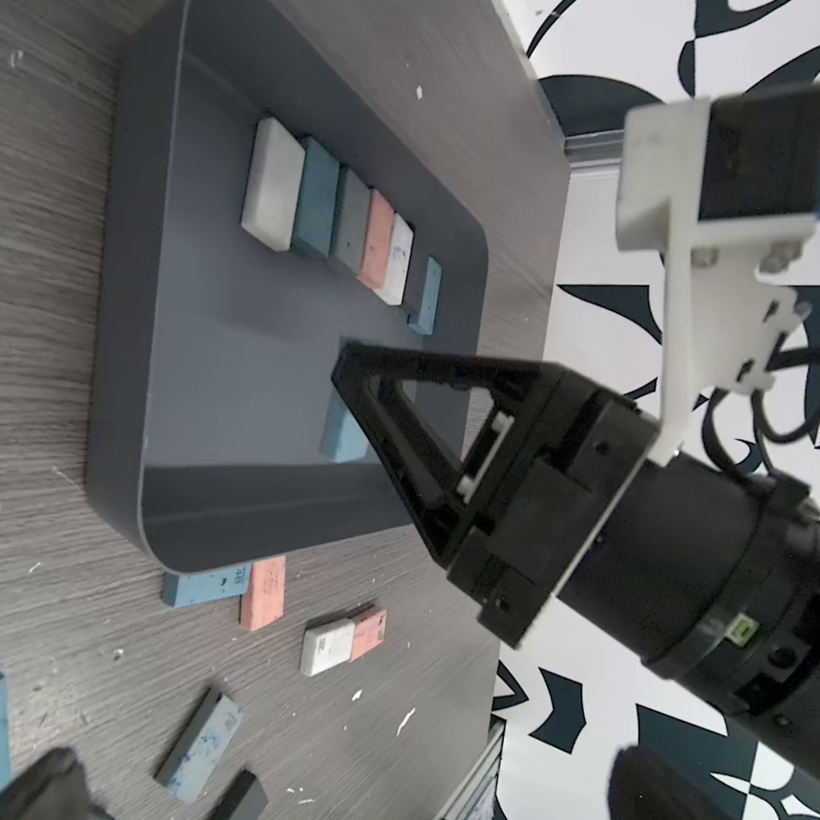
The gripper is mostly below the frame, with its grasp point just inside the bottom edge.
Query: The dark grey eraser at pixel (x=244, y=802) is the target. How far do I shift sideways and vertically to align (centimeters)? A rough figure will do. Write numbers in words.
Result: Left by five centimetres and down by nineteen centimetres.
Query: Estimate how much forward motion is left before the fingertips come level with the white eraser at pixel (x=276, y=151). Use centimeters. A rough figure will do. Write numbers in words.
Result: Twenty-one centimetres.
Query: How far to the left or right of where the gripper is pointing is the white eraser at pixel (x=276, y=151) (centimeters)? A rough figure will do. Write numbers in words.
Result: Left by three centimetres.
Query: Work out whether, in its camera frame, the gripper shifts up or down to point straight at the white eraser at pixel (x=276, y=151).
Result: Up.
